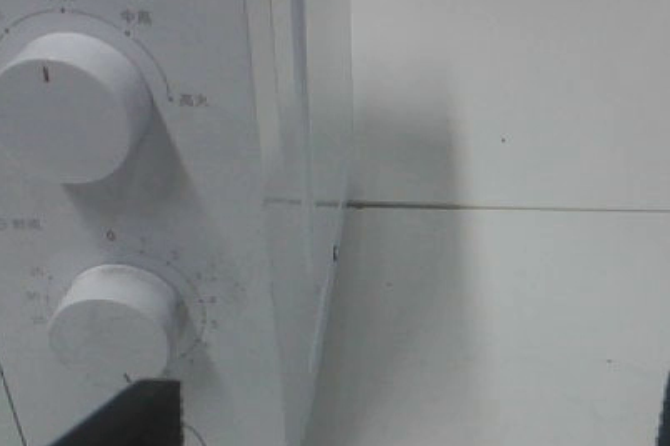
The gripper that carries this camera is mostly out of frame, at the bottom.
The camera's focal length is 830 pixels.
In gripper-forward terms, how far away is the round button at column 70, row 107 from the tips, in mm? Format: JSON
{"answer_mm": 117}
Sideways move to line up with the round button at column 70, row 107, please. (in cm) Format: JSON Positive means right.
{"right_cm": -9.0}
